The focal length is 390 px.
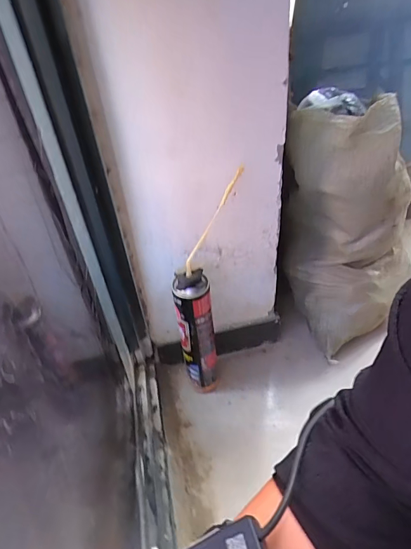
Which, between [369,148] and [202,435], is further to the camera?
[202,435]

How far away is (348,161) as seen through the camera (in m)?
0.65

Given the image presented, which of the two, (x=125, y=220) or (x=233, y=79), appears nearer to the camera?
(x=233, y=79)

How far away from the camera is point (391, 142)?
636 millimetres

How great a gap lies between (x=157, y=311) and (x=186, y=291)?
0.557 feet

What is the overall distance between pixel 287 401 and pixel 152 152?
0.55 meters

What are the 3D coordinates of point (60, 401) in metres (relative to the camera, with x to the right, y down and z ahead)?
(-0.279, 0.244, 0.742)

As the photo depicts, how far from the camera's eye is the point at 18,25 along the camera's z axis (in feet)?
1.28

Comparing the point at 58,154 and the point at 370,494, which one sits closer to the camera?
the point at 370,494

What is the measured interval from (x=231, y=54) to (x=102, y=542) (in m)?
0.79

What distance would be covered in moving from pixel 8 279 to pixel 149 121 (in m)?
0.36

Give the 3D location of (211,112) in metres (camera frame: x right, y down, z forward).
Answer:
(0.008, -0.220, 0.523)

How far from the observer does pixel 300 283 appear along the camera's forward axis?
88.2 centimetres

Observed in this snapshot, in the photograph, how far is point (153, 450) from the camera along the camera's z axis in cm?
68.7

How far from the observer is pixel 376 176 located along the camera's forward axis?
0.67 meters

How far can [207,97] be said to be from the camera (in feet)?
1.59

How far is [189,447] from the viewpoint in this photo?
73.8cm

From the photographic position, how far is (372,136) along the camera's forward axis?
623 mm

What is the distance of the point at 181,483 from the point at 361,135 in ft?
2.19

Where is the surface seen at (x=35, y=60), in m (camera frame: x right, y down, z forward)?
(-0.184, -0.231, 0.417)

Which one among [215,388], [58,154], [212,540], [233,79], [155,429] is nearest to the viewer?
[212,540]

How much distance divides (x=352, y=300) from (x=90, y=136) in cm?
61.3

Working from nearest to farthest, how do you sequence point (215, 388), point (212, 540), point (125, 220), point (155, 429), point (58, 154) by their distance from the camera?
point (212, 540) < point (58, 154) < point (125, 220) < point (155, 429) < point (215, 388)
